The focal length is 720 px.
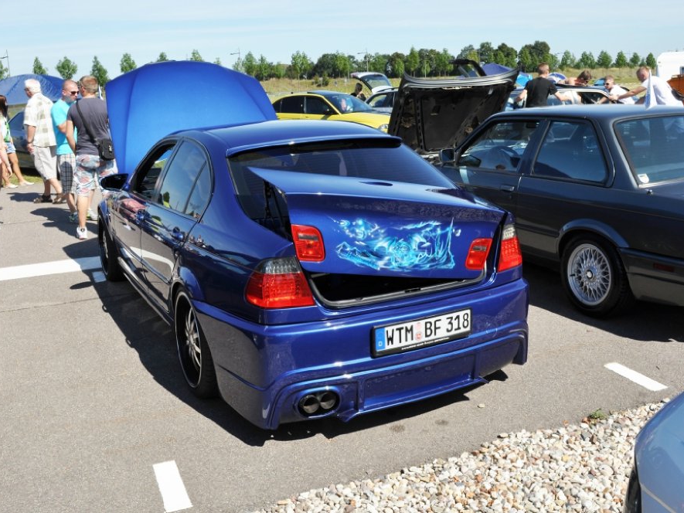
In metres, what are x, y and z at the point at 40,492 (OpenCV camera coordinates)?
(-1.40, 1.10, 3.35)

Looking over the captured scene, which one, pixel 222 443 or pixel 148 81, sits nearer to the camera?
pixel 222 443

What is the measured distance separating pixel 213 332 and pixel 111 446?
82 centimetres

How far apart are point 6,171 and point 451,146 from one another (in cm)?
789

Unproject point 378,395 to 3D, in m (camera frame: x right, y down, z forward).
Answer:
(0.18, 0.68, 3.55)

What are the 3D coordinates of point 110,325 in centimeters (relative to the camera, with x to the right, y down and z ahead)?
(-186, 56, 579)

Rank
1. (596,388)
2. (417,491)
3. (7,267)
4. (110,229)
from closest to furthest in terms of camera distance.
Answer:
(417,491)
(596,388)
(110,229)
(7,267)

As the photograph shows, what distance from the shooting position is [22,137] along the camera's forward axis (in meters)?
15.9

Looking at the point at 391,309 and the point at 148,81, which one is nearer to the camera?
the point at 391,309

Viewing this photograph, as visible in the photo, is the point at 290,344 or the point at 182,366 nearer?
the point at 290,344

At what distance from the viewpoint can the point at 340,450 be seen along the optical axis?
3.65 metres

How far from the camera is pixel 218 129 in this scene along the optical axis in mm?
4701

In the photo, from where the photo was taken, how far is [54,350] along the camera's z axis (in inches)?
208

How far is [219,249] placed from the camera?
3742 millimetres

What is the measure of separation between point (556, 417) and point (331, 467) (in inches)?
51.4

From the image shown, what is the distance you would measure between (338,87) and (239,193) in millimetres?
76921

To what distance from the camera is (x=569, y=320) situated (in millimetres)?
5559

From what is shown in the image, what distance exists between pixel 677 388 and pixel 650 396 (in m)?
0.23

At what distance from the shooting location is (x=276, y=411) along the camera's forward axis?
11.2 ft

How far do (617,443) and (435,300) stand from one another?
3.74ft

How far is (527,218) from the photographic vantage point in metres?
6.04

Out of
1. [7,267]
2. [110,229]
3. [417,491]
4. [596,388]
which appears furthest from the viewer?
[7,267]

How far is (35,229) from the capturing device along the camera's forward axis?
10082 mm
